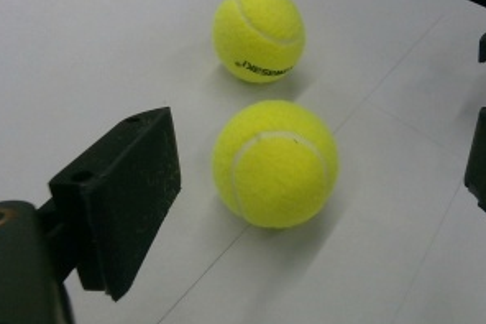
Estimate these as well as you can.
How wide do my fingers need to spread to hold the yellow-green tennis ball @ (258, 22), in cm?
6.1 cm

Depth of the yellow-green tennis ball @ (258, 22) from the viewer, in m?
0.226 m

